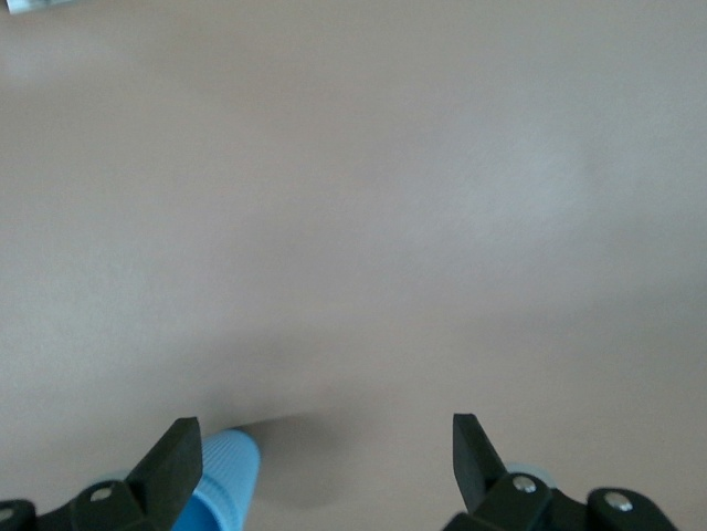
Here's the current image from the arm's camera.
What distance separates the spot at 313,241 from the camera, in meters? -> 0.387 m
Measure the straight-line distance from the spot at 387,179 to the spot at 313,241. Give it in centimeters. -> 8.7 cm
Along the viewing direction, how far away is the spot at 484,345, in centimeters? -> 38.2 cm
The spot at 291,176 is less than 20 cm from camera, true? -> no
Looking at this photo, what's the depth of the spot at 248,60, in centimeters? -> 38.8 cm
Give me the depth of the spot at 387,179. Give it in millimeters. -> 385 mm
